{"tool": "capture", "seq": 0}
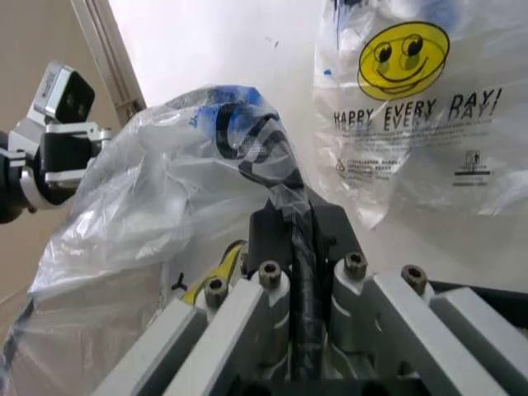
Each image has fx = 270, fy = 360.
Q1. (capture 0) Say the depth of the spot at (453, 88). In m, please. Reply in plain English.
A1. 0.337 metres or so.

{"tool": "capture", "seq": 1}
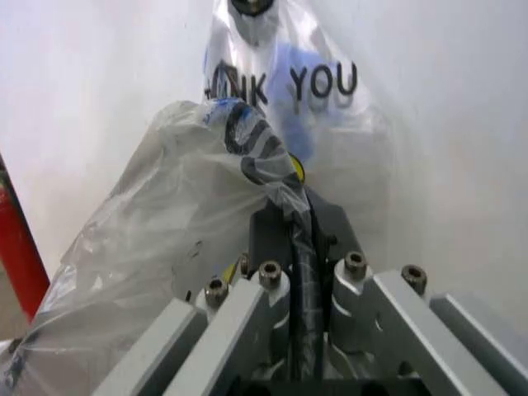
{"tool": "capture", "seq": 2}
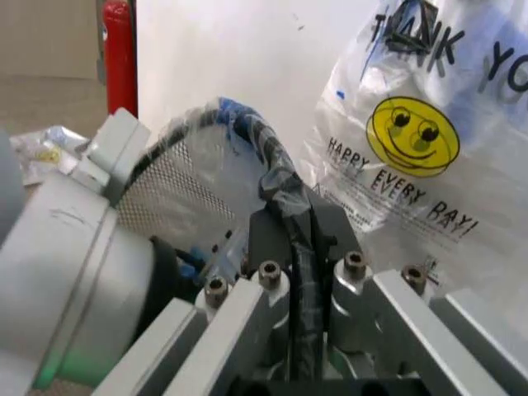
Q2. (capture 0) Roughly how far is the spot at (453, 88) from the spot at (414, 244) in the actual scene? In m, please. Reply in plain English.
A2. It comes to 0.237 metres.

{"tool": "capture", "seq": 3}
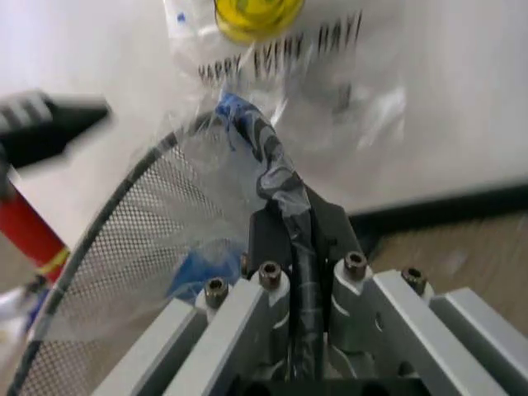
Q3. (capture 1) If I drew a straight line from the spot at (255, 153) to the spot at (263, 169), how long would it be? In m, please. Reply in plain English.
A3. Around 0.008 metres.

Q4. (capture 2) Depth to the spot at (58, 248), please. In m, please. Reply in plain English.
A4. It's 0.113 metres away.

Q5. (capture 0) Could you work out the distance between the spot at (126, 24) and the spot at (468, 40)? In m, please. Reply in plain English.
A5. Best guess: 0.841 metres.

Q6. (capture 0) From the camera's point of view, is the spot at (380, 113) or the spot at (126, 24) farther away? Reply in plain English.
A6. The more distant is the spot at (126, 24).

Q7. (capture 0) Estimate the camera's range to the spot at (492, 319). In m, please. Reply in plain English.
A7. I'd say 0.066 metres.

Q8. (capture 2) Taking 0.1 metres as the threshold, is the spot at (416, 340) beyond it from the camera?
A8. no

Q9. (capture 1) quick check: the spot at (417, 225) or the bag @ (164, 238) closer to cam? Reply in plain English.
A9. The bag @ (164, 238) is in front.

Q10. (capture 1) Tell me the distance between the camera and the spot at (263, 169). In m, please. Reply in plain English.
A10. I'd estimate 0.129 metres.

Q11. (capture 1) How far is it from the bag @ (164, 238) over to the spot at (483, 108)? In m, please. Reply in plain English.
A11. Around 0.350 metres, point to point.

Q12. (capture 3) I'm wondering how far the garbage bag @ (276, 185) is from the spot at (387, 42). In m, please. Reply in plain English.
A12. Straight line: 0.275 metres.

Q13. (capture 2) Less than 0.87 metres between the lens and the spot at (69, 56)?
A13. no

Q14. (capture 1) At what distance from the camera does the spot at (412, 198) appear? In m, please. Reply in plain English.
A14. Approximately 0.349 metres.

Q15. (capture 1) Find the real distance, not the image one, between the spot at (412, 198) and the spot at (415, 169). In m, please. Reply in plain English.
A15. ~0.030 metres

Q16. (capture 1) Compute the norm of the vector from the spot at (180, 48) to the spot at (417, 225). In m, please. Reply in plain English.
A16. 0.400 metres or so.

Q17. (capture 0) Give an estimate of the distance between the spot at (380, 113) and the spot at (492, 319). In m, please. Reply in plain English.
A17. My estimate is 0.361 metres.

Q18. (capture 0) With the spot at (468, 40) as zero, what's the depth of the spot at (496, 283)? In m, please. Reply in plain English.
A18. Something like 0.120 metres.

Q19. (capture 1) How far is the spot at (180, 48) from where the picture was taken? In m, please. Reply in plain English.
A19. Depth: 0.424 metres.

